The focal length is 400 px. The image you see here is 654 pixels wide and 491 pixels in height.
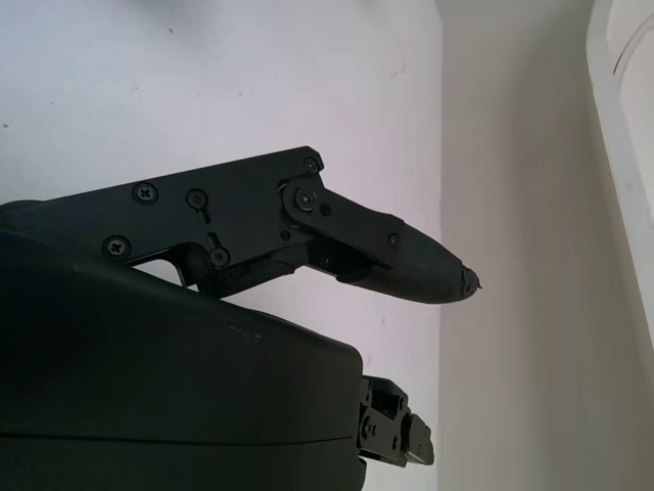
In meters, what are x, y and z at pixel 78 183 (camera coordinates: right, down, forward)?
(-0.109, -0.027, 0.169)

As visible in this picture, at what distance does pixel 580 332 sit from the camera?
18.89 inches

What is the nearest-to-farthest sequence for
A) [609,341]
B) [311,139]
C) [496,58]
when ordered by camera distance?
[311,139] → [609,341] → [496,58]

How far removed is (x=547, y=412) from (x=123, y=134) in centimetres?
51.4

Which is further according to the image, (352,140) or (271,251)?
(352,140)

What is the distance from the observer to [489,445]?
0.487 meters

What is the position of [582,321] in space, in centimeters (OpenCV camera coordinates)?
(30.0, 9.1, 48.3)

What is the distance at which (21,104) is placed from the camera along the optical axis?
0.154 meters

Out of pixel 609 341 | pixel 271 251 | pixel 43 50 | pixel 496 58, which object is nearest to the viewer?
pixel 271 251

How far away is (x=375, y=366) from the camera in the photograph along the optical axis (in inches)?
15.12

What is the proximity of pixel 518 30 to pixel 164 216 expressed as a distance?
2.613ft

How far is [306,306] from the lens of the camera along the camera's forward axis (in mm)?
303

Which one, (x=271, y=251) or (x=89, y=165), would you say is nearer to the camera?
(x=271, y=251)

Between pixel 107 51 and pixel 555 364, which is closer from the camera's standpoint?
pixel 107 51

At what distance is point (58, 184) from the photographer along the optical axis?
0.531 feet

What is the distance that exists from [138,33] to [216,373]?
0.207 meters

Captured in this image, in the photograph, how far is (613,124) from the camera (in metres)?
0.497

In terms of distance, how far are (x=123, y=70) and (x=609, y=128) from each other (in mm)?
545

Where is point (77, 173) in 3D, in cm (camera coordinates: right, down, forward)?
(-11.0, -3.1, 16.9)

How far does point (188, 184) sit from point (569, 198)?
23.01 inches

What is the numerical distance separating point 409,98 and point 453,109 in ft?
0.557

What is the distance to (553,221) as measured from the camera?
542mm

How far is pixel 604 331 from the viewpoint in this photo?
467 mm
